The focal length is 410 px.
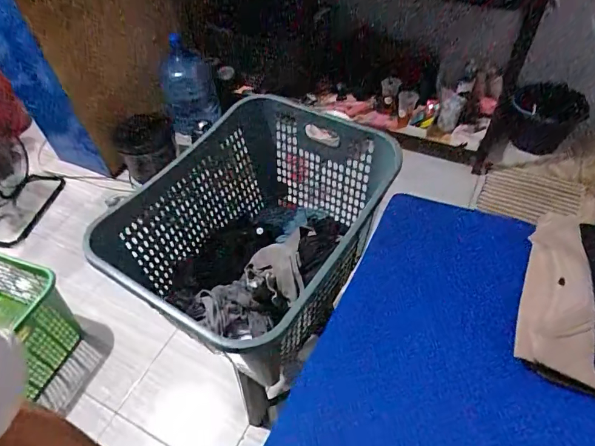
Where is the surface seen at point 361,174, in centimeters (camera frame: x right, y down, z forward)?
(15.4, -11.5, 97.5)

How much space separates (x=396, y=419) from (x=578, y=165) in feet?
5.243

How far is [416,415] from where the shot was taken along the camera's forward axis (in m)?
0.655

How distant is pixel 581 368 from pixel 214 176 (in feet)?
2.678

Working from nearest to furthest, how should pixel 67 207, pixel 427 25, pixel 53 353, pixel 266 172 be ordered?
1. pixel 266 172
2. pixel 53 353
3. pixel 427 25
4. pixel 67 207

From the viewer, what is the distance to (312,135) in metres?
1.015

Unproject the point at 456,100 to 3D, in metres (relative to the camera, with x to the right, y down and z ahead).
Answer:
(0.715, -0.550, 1.834)

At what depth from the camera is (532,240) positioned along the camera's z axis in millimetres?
660

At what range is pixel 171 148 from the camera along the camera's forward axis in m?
1.811

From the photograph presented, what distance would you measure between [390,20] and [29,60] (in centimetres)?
150.3

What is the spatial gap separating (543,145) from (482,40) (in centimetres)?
52.8

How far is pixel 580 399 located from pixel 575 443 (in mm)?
62

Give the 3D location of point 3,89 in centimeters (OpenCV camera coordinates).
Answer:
(-135.4, -61.5, 187.7)

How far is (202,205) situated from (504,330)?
0.700 m

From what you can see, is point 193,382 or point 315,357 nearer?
point 315,357

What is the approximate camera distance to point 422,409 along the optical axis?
655mm

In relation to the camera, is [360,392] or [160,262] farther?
[160,262]

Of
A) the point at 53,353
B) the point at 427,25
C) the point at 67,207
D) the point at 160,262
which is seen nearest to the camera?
the point at 160,262

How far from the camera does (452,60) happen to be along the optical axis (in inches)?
69.31

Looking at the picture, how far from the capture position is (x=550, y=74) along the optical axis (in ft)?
5.515

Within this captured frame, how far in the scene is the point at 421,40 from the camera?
5.659 feet

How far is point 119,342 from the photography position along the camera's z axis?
5.001 feet

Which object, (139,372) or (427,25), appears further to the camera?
(427,25)
